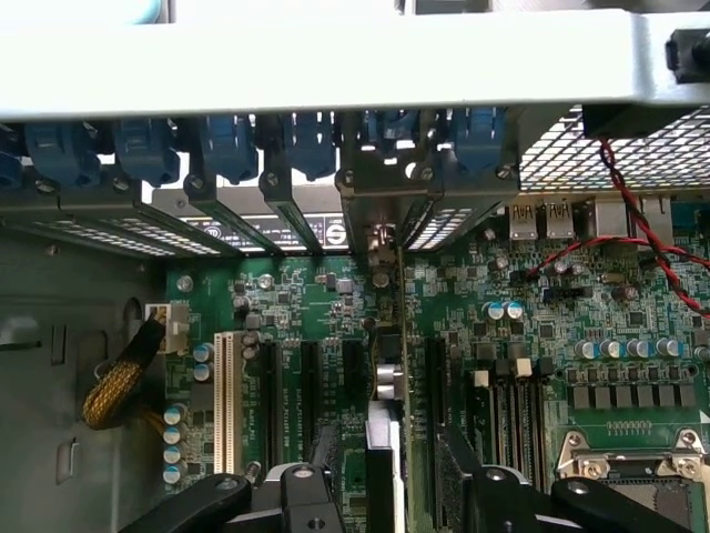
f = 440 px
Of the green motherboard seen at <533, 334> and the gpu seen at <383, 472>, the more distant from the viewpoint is the green motherboard.
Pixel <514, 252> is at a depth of 22.2 centimeters.
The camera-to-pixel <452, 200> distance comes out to 12.0 centimeters.
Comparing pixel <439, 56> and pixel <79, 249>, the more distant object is pixel <79, 249>.
